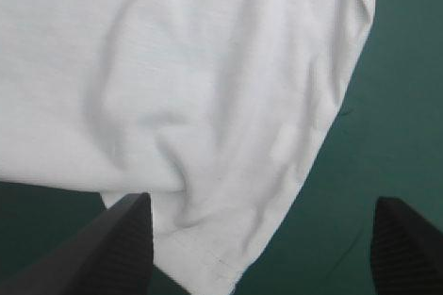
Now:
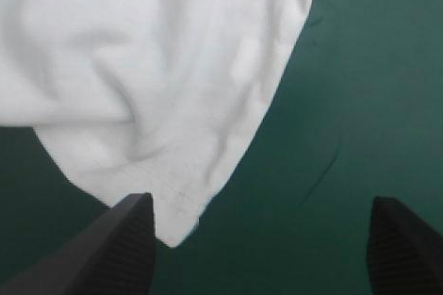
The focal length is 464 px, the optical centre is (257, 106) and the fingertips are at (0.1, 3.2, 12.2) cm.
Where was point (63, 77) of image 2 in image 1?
[131, 151]
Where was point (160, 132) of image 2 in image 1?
[207, 203]
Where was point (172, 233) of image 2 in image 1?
out of view
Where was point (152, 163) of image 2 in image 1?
[198, 231]
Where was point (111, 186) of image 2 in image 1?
[162, 249]
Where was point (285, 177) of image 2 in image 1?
[313, 251]
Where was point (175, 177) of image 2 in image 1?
[217, 245]
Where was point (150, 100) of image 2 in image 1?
[201, 174]
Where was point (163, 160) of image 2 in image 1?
[207, 229]
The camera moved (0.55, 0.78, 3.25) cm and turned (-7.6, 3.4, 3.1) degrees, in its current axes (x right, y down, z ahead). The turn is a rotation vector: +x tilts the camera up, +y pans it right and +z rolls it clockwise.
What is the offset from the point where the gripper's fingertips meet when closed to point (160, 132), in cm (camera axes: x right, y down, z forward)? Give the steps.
Match in image 1: (207, 203)
Lens distortion: small
Corrected for the turn = (207, 203) rotated by (7.6, -3.4, -3.1) degrees = (184, 144)
Parallax in x = 184 - 160 = 24 px
Pixels from centre = 184 - 257 = -73 px
Depth = (focal length * move right - pixels from centre * move ahead) / parallax = (464 * 0.55 - (-73) * 3.25) / 24 = (255.2 - (-237.25)) / 24 = 492.45 / 24 = 20.5 cm
Right of the camera = (x - centre x) * depth / focal length = (160 - 257) * 20.5 / 464 = -4.3 cm
Down from the camera = (y - centre y) * depth / focal length = (132 - 106) * 20.5 / 464 = 1.1 cm
From the fingertips = (right, down, depth) - fingertips = (-4.3, 1.1, 20.5) - (0.1, 3.2, 12.2) = (-4.4, -2.1, 8.3) cm
Between the fingers? no
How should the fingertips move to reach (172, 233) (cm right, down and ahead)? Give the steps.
Match in image 1: out of view, so can't triangulate
Depth: about 20.1 cm
Right of the camera = (x - centre x) * depth / focal length = (172 - 257) * 20.1 / 464 = -3.7 cm
Down from the camera = (y - centre y) * depth / focal length = (233 - 106) * 20.1 / 464 = 5.5 cm
From the fingertips = (right, down, depth) - fingertips = (-3.7, 5.5, 20.1) - (0.1, 3.2, 12.2) = (-3.8, 2.3, 7.9) cm
Between the fingers? no
